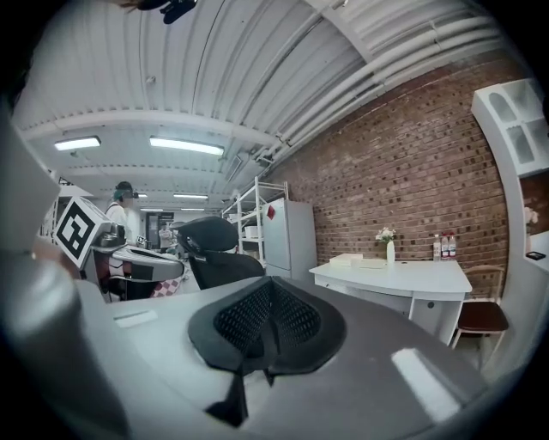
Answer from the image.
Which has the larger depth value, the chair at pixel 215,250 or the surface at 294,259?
surface at 294,259
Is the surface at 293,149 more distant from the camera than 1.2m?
yes
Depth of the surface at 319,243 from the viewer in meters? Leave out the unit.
1.78
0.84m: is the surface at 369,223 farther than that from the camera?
yes
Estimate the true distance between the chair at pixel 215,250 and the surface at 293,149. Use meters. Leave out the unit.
2.26
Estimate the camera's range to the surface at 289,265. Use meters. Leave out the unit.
1.44
